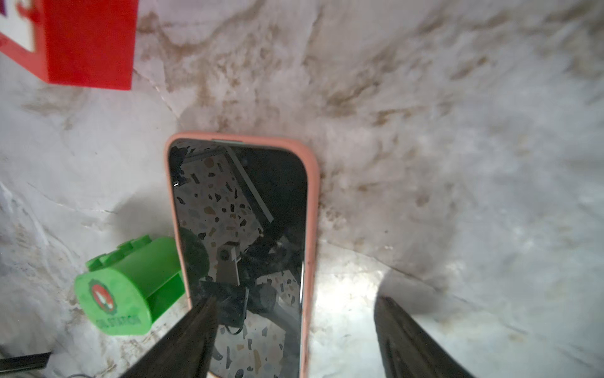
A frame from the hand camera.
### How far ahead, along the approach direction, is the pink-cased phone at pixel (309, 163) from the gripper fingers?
Around 11 millimeters to go.

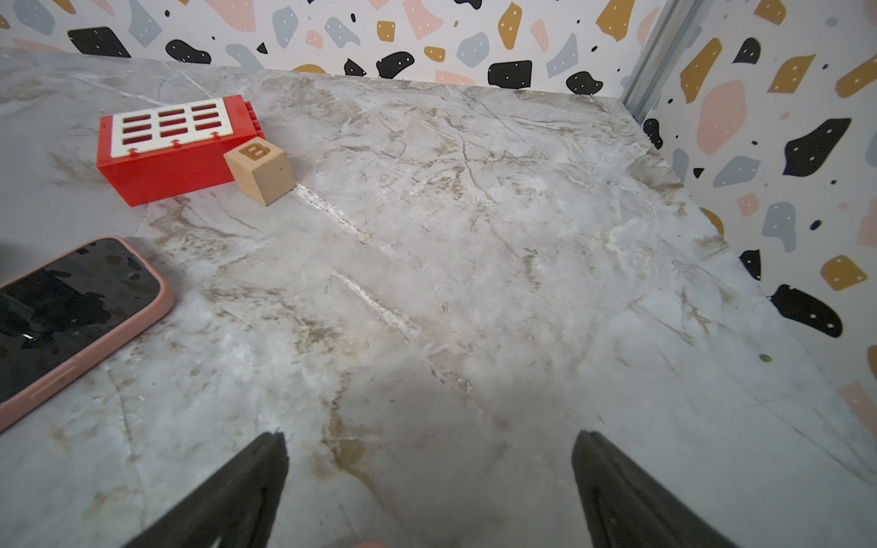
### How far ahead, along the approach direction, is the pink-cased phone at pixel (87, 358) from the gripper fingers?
Around 52 millimeters to go.

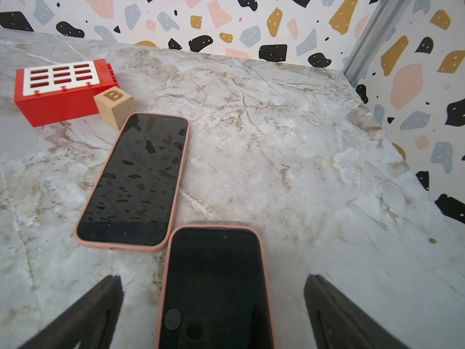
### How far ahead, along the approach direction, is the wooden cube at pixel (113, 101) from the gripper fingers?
Around 160 millimeters to go.

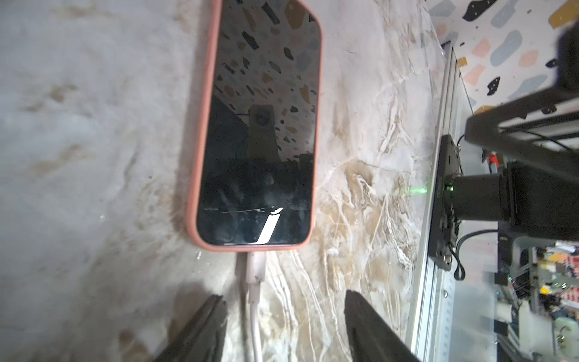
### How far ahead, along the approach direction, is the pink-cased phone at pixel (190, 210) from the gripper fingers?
Around 14 millimeters to go.

